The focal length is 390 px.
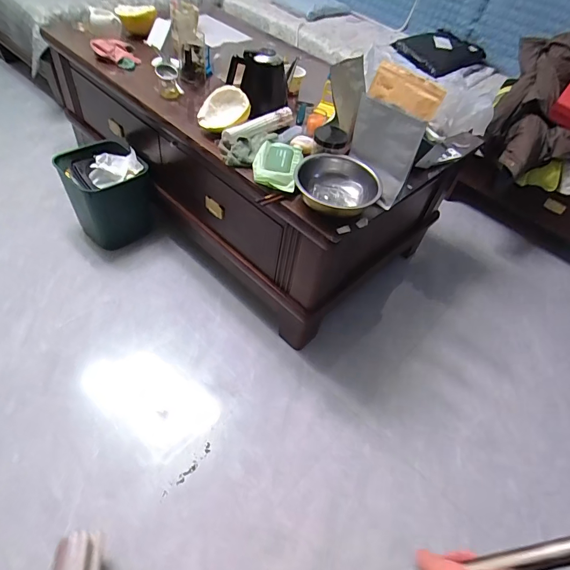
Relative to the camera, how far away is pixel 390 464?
1024 mm

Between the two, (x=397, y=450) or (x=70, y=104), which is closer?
(x=397, y=450)

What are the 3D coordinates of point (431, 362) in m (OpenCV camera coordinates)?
(0.482, 0.255, 1.271)

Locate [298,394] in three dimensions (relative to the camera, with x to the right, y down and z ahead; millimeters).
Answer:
(40, 318, 1120)

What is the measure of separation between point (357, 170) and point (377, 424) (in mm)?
693

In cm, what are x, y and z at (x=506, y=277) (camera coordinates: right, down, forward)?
(90.8, -3.2, 157.9)

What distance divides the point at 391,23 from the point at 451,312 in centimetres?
150.1

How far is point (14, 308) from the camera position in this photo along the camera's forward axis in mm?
1121

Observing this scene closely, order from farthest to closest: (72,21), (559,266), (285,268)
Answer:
(559,266) > (72,21) > (285,268)

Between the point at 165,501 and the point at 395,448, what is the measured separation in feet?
1.973

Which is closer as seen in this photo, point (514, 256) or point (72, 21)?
point (72, 21)

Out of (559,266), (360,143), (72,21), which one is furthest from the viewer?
(559,266)

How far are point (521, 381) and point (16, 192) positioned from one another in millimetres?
1890

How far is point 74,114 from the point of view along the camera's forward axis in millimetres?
1446

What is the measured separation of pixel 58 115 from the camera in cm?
172.7

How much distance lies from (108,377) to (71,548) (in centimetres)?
43.2

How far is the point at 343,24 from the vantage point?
1.878 m

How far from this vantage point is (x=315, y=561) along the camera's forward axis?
864 millimetres

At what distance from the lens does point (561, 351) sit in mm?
1396

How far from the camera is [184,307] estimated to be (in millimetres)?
1259

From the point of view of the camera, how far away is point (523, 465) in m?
1.064

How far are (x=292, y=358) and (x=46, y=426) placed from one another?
2.182 feet

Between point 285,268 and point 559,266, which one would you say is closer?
point 285,268
